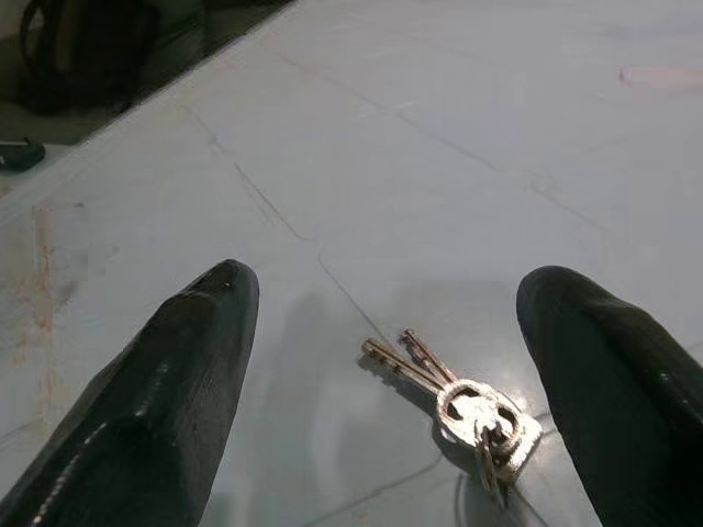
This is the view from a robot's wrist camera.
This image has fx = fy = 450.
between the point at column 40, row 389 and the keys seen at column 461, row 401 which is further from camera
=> The point at column 40, row 389.
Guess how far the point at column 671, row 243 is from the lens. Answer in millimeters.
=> 174 millimeters.
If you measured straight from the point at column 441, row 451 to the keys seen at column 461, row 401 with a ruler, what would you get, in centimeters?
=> 1.6 centimeters.
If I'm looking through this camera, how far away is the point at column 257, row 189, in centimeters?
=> 23.5 centimeters.
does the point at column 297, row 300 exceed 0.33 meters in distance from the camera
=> No.
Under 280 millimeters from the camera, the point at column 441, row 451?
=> Yes.
